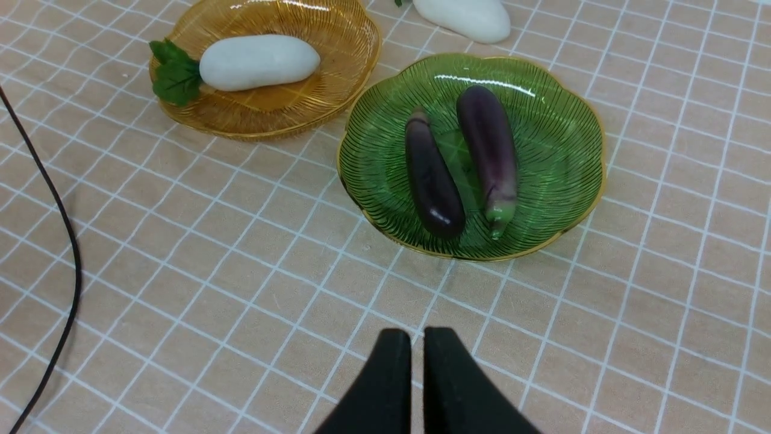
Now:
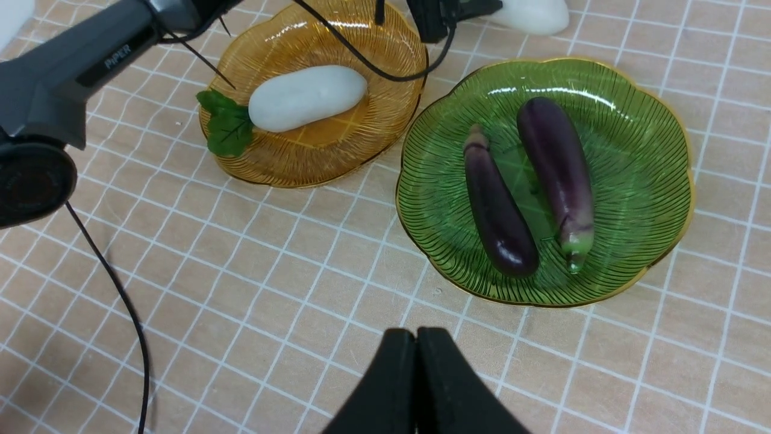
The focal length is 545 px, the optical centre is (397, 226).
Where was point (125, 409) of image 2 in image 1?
[21, 337]
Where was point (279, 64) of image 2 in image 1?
[237, 34]
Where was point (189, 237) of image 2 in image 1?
[119, 179]
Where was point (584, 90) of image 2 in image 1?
[518, 86]
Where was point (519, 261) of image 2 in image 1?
[448, 222]
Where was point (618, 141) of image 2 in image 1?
[544, 133]
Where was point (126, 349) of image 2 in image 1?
[32, 279]
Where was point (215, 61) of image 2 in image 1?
[171, 26]
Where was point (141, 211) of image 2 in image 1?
[72, 150]
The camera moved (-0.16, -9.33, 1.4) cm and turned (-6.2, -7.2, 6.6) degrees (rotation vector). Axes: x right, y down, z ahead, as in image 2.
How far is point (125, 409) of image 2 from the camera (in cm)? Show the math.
In image 1: (21, 337)
Lens distortion: small
Corrected for the turn = (21, 337) rotated by (6.2, 7.2, -6.6) degrees = (130, 306)
Shift in y = 306 - 409 = -103 px
Pixels from centre = 306 - 226 = 80 px
Depth = (focal length * move down - pixels from centre * move ahead) / shift = (545 * (-9.33) - 80 * 1.4) / (-103) = (-5084.85 - 112) / (-103) = -5196.85 / (-103) = 50.5 cm
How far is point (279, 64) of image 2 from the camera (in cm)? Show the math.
In image 1: (237, 34)
Lens distortion: small
Corrected for the turn = (237, 34) rotated by (6.2, 7.2, -6.6) degrees = (279, -11)
Shift in y = -11 - 64 = -75 px
Pixels from centre = -11 - 226 = -237 px
Depth = (focal length * move down - pixels from centre * move ahead) / shift = (545 * (-9.33) - (-237) * 1.4) / (-75) = (-5084.85 - (-331.8)) / (-75) = -4753.05 / (-75) = 63.4 cm
